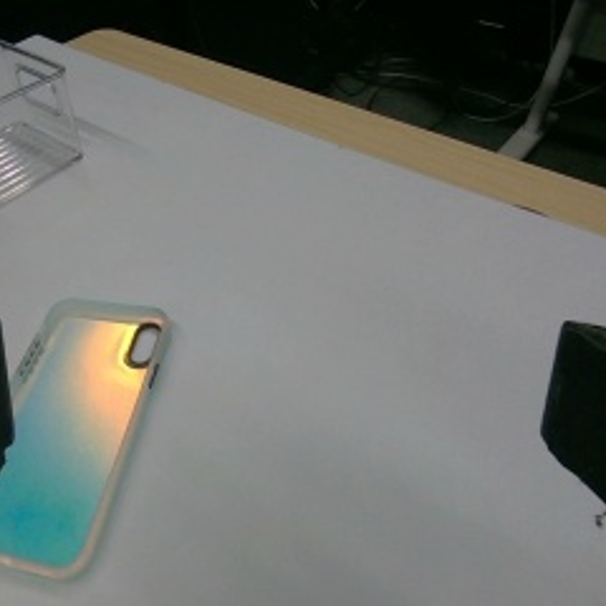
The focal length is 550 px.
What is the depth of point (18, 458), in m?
0.266
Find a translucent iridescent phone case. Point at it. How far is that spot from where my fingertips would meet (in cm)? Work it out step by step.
Where the fingertips would meet: at (269, 334), depth ~ 11.2 cm
Translucent iridescent phone case: at (84, 377), depth ~ 29.7 cm
Forward = object depth - fingertip depth = 29.7 - 11.2 = 18.5 cm
Right of the fingertips ~ -8.5 cm
Down from the fingertips ~ 3.4 cm
Distance = sqrt(forward**2 + right**2 + down**2) = sqrt(18.5**2 + (-8.5)**2 + 3.4**2) = 20.6 cm
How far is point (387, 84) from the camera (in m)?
1.779
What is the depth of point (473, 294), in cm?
32.7
